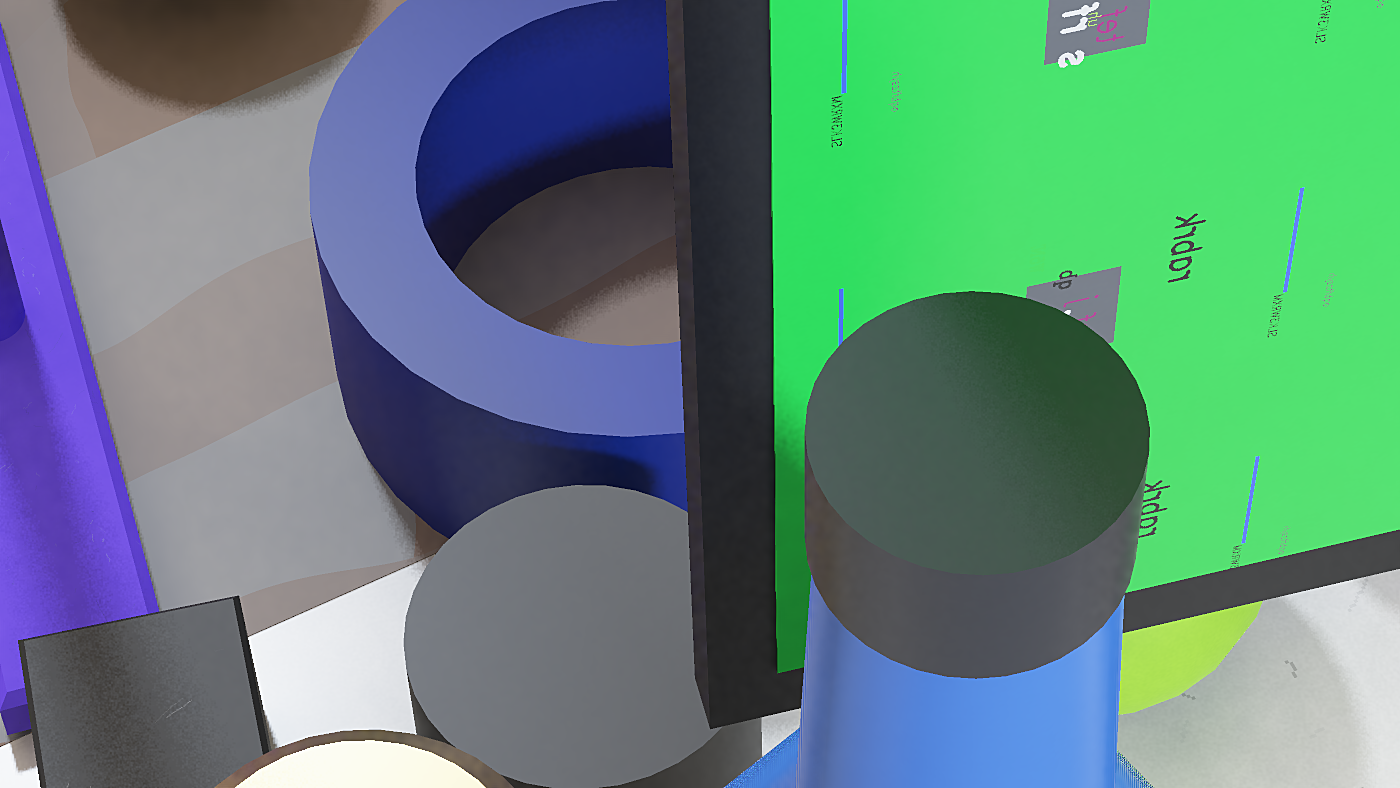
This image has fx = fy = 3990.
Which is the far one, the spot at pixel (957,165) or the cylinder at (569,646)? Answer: cylinder at (569,646)
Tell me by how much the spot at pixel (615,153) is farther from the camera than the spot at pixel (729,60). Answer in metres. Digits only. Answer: 0.334
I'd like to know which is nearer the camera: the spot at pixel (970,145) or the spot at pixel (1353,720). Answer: spot at pixel (970,145)
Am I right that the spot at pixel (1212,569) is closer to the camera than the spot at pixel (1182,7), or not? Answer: Nope.
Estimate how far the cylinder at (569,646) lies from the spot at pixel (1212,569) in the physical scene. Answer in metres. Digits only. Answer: 0.142
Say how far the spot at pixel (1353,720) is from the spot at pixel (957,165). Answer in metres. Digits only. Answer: 0.269
